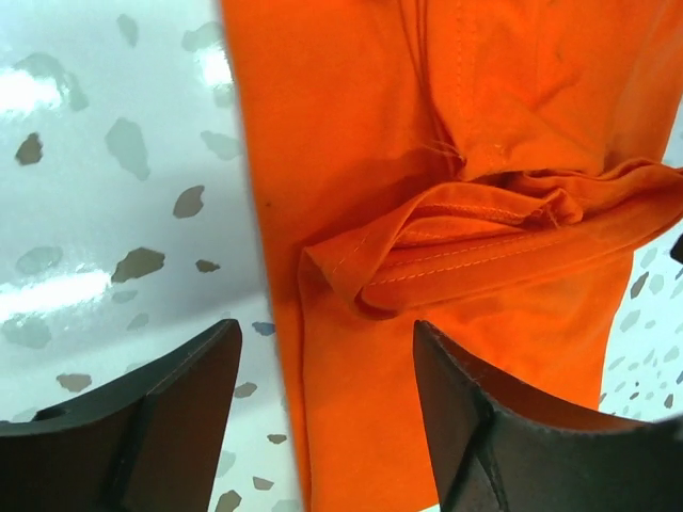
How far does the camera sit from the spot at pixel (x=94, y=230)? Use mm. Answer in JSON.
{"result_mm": 140}
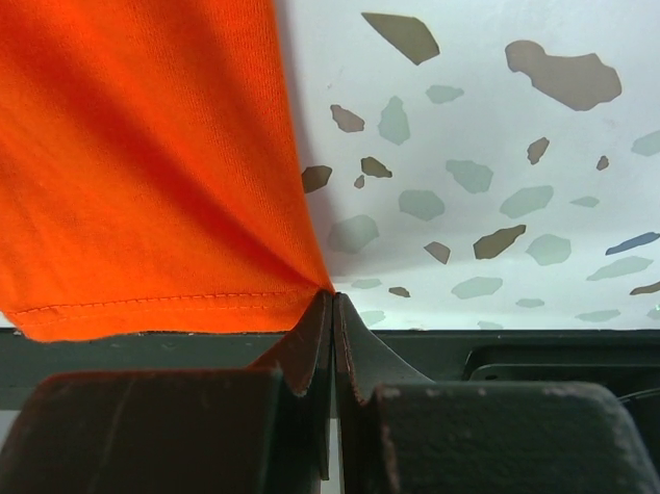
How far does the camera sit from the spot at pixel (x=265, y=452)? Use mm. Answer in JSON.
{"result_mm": 32}
